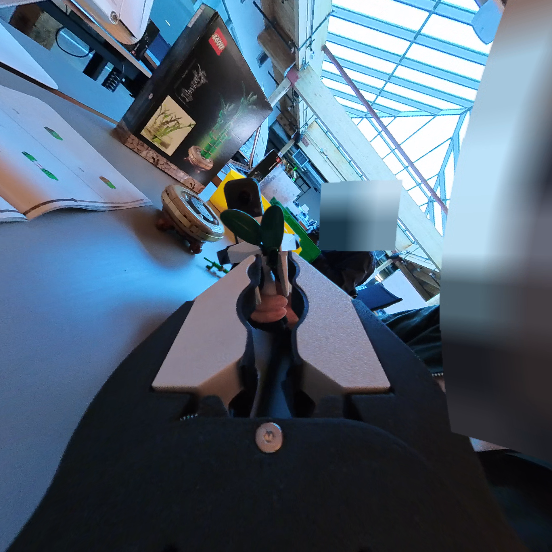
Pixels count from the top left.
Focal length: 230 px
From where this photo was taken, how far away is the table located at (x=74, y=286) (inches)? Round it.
Somewhere near 7 in.
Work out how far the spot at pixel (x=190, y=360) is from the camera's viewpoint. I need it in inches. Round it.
Estimated at 3 in.
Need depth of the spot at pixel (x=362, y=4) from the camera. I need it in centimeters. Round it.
Depth: 425 cm.
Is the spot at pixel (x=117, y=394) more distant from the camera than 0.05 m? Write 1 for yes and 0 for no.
1
